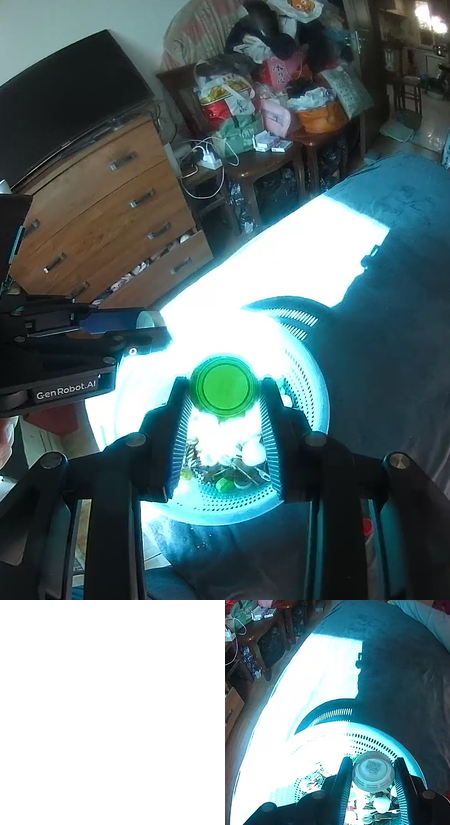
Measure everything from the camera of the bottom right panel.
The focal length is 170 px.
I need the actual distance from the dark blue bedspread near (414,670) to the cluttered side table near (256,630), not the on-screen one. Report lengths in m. 1.031m
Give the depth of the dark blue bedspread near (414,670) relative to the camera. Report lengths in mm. 642mm
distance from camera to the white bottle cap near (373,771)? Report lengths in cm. 11.1cm
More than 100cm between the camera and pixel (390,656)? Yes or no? no
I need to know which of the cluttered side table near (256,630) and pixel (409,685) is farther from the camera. the cluttered side table near (256,630)
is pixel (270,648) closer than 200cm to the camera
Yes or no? yes
